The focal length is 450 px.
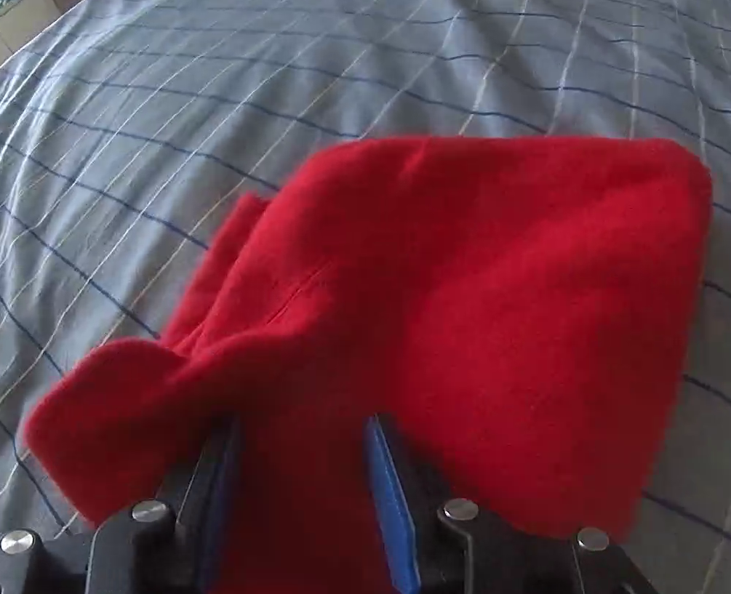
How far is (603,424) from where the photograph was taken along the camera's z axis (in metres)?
0.120

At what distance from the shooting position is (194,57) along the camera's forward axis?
0.330 meters

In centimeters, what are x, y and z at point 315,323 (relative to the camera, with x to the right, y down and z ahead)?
(-1.6, 0.8, 14.1)

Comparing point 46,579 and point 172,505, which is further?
point 172,505

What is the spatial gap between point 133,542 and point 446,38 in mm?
336

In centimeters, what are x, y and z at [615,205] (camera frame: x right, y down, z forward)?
(10.2, -3.7, 15.8)

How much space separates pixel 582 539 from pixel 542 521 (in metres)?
0.043

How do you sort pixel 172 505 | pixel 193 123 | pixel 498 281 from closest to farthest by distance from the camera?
pixel 172 505 → pixel 498 281 → pixel 193 123

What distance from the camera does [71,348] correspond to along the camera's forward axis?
197mm

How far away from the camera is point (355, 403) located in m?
0.133

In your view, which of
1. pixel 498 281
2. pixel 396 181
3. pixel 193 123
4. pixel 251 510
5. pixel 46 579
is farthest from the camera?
pixel 193 123

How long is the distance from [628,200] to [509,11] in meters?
0.234

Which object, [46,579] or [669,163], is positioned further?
[669,163]

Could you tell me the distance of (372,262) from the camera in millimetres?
157

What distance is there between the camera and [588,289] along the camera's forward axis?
140mm

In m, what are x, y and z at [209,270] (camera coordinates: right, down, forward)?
(-0.066, -0.011, 0.183)

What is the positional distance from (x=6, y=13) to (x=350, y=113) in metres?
1.850

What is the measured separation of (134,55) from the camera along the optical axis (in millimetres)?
360

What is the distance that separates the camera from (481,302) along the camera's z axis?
0.149m

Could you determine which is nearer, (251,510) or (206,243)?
(251,510)

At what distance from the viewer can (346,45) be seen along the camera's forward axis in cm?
29.8

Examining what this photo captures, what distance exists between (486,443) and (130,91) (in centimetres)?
37.9

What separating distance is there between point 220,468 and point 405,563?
0.046 metres
